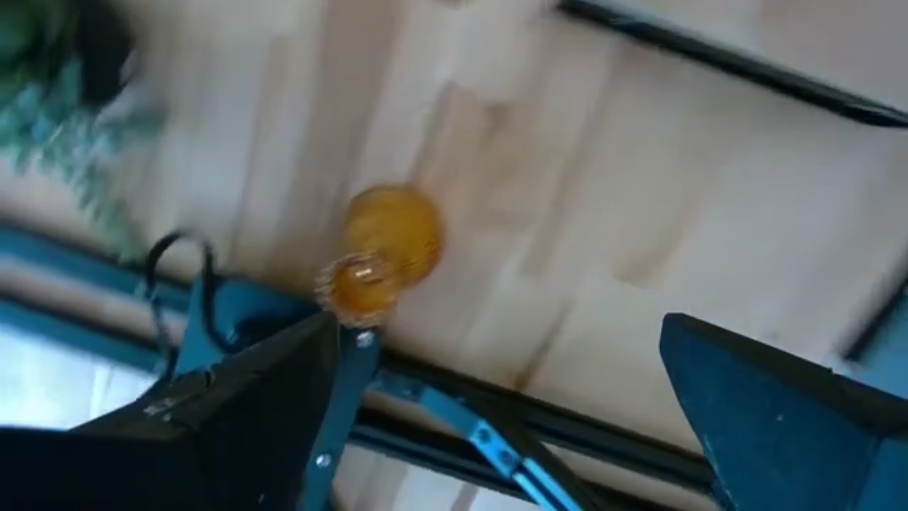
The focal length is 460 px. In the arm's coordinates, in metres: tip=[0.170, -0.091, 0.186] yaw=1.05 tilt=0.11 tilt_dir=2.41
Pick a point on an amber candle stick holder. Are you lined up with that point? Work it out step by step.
Amber candle stick holder: pixel (392, 224)
Spot straight below the gripper: (467, 216)
Offset right in the picture: about -0.047 m
Offset up in the picture: about -0.002 m
Picture right, in the arm's axes = (cos(yaw), sin(yaw)) = (cos(1.05), sin(1.05)) = (0.498, 0.867)
Picture up, in the arm's axes = (-sin(yaw), cos(yaw)) = (-0.867, 0.498)
Move = offset right * picture right + offset up * picture up = -0.047 * (0.498, 0.867) + (-0.002) * (-0.867, 0.498) = (-0.022, -0.042) m
New position = tip + move = (0.170, -0.091) + (-0.022, -0.042) = (0.148, -0.133) m
Distance to move = sqrt((-0.022)^2 + (-0.042)^2) = 0.047 m
Lined up (within 0.02 m)? 0.047 >= 0.02, so no
